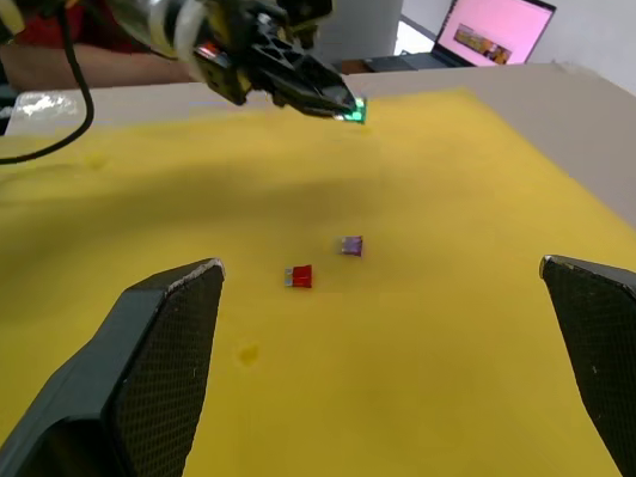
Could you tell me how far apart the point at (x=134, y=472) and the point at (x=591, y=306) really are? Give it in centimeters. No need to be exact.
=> approximately 8 cm
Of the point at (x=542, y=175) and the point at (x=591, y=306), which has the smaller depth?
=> the point at (x=591, y=306)
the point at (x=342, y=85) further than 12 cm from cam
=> yes
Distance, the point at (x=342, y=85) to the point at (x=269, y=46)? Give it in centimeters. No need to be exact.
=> approximately 5 cm
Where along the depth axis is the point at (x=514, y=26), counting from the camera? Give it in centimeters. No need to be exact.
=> approximately 119 cm
